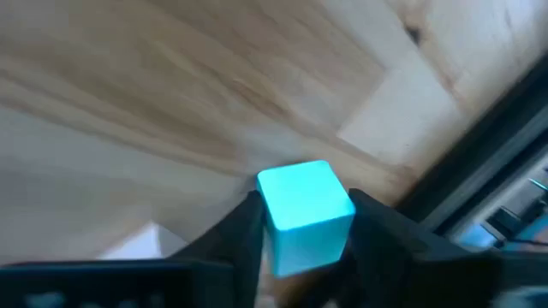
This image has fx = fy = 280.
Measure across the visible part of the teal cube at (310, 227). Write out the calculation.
Physical span: about 4.0 cm
Opposite edges: (299, 164), (318, 267)
Apparent span = sqrt((318 - 299)^2 + (267 - 164)^2) = 105 px
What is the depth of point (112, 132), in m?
0.081
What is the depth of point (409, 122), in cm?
13.9
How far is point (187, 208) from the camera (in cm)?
11.2
